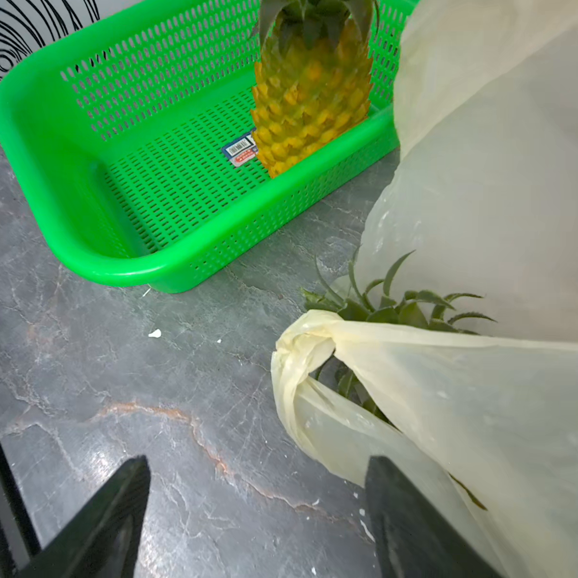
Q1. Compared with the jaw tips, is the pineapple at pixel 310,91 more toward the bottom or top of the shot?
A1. top

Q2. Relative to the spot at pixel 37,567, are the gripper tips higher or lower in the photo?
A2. higher

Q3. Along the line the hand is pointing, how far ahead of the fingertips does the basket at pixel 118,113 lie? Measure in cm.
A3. 32.9 centimeters

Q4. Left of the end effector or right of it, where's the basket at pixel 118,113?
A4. left

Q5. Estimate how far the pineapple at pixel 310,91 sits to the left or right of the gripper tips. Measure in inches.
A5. 1.4 inches to the right

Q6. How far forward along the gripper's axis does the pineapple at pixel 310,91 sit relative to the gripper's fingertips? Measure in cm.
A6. 19.4 centimeters

